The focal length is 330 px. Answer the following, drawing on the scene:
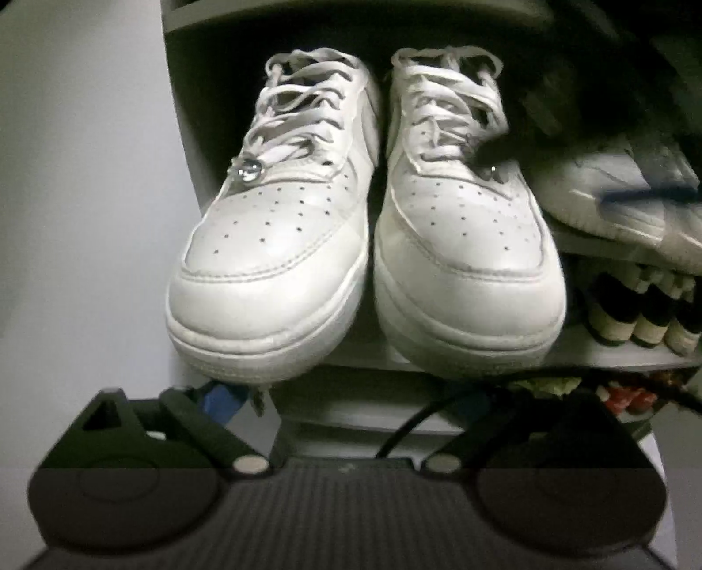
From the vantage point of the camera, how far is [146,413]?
0.080m

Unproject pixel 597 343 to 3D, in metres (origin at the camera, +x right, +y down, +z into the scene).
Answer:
(0.291, 0.067, 0.303)

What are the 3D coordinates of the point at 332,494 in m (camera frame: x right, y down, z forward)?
(-0.003, 0.037, 0.050)

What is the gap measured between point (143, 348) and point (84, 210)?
0.124m

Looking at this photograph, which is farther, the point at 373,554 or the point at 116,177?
the point at 116,177

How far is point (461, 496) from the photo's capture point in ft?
0.156

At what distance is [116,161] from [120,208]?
0.112ft

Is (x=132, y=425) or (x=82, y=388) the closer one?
(x=132, y=425)

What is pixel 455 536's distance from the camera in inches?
1.50

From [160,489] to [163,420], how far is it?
0.139 feet

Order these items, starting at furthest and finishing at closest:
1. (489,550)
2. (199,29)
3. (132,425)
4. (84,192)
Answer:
(199,29)
(84,192)
(132,425)
(489,550)

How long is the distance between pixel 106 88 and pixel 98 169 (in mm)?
57

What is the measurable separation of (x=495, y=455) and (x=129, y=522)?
0.236 ft

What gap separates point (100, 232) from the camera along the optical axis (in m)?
0.174

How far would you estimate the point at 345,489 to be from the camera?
0.168 feet

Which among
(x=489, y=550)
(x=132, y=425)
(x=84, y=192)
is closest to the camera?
(x=489, y=550)

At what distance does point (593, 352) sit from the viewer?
0.299 metres

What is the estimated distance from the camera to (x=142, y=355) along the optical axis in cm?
22.7

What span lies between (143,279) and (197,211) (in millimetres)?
81

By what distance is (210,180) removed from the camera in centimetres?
27.5

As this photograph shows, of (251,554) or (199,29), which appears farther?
(199,29)

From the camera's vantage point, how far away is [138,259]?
0.701 ft

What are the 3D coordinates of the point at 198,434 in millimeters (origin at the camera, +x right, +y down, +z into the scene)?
(-37, 36, 68)
